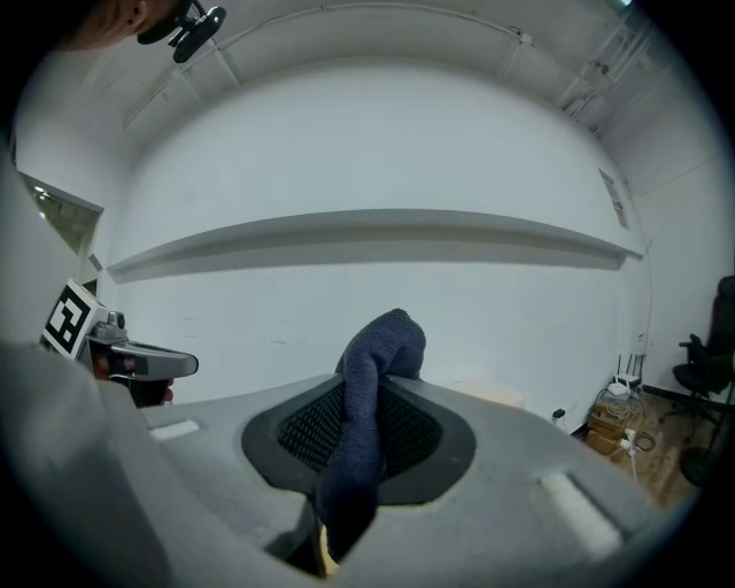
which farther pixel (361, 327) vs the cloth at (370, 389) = pixel (361, 327)
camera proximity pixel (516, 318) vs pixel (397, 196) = pixel (397, 196)
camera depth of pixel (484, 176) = 56.6 centimeters
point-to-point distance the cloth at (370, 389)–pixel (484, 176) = 87.7 centimeters
